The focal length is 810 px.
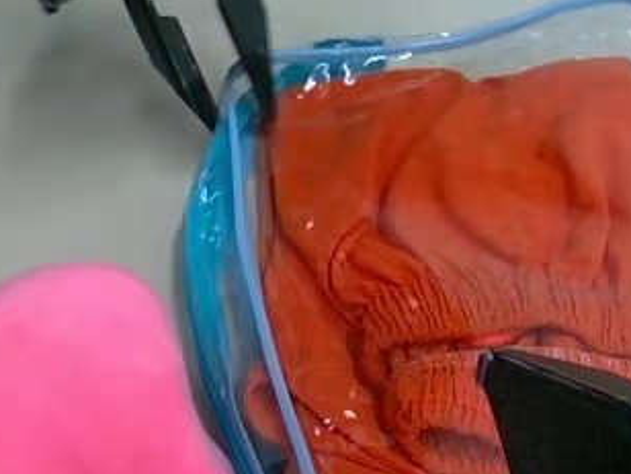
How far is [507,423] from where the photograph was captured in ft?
0.335

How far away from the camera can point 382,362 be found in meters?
0.236

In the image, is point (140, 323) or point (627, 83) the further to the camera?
point (627, 83)

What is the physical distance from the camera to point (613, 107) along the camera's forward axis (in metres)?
0.306

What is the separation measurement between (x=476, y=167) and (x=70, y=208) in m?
0.145

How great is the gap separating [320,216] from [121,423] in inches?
4.22

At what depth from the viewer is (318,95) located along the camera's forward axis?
31.7cm

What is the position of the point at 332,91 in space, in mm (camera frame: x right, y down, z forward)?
(5, -54, 319)

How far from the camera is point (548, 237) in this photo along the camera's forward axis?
27.2cm

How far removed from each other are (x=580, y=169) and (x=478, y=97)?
4.8cm

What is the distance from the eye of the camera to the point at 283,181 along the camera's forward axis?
282mm

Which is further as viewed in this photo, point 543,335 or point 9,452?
point 543,335

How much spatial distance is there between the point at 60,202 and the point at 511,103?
6.63 inches

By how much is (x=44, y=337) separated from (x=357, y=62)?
0.622ft

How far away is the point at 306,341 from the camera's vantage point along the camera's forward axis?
0.242 meters

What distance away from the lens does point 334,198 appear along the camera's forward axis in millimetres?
275

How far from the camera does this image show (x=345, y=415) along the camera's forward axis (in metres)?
0.227

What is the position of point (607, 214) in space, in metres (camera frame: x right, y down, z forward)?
(0.091, -0.006, 0.279)

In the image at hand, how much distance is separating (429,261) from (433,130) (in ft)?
0.192

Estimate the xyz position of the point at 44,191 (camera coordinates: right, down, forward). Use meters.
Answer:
(-0.105, -0.018, 0.303)
